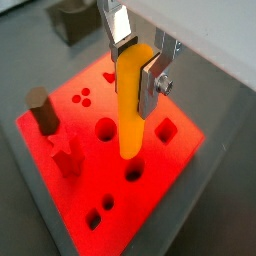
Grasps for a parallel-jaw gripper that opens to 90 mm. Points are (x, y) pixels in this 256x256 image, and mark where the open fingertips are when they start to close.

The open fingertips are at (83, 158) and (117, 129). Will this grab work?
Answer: No

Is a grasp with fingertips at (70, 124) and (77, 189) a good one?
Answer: Yes

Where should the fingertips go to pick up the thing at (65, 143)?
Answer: [[49, 171], [87, 142]]

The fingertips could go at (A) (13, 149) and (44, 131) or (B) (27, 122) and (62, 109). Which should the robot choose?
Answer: B

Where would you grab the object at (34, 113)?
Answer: [[28, 125], [60, 104]]

